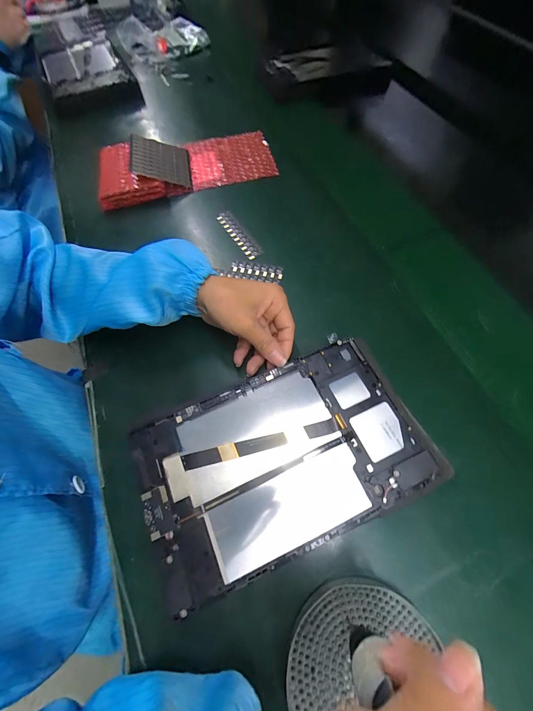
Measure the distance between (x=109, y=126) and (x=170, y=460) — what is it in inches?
24.06

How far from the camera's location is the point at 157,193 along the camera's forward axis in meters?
0.423

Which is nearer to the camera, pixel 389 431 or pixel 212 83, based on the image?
pixel 389 431

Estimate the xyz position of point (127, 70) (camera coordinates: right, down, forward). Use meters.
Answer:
(-0.267, -0.550, 0.551)

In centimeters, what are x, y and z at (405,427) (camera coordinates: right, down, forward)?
(12.6, 6.5, 25.9)

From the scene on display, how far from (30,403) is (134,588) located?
19.1 centimetres

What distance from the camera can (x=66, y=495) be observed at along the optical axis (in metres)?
0.277

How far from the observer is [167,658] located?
22.1 centimetres

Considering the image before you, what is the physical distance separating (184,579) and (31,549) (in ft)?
0.424

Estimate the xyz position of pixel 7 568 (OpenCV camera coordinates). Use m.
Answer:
(-0.196, 0.162, 0.217)

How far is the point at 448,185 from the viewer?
3.011 ft

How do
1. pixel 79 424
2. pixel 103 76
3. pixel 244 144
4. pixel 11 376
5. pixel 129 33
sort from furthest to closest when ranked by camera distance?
pixel 129 33 > pixel 103 76 > pixel 244 144 > pixel 79 424 > pixel 11 376

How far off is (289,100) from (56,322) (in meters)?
0.646

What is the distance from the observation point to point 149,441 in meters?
0.261

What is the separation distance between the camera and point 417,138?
743 mm

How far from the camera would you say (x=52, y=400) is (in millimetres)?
281

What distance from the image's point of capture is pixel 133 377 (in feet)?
1.058

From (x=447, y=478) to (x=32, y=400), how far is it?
0.386 m

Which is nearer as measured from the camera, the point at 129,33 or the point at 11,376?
the point at 11,376

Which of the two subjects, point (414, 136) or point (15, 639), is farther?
point (414, 136)

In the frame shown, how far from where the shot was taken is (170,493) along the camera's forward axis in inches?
9.66

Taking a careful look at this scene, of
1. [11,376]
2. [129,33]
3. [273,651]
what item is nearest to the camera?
[273,651]

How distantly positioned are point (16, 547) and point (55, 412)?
114 millimetres
